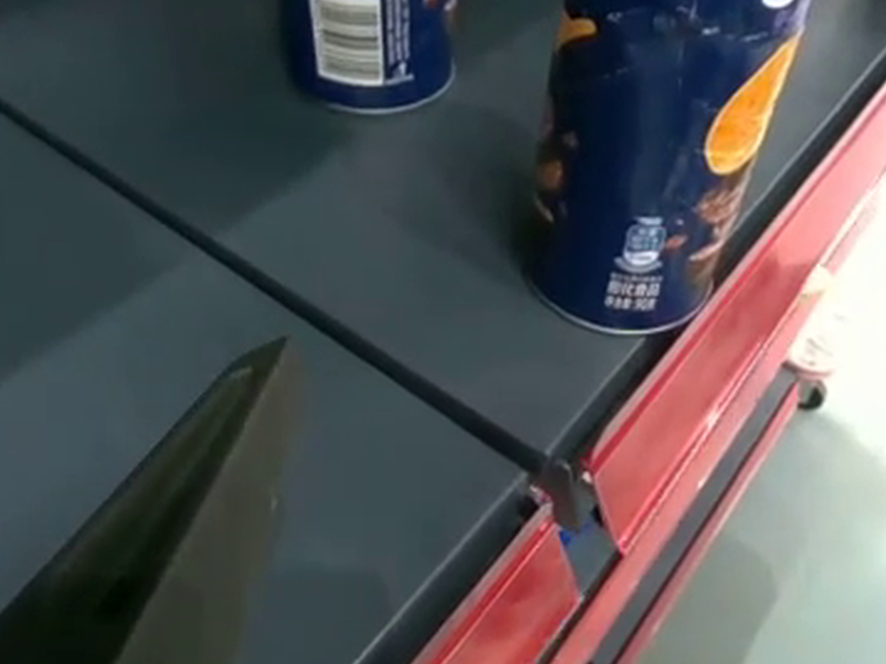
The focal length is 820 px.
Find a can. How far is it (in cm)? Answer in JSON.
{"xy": [684, 20], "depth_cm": 19.6}
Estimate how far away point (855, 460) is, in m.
1.402
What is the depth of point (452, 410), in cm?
24.2
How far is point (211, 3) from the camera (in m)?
0.343
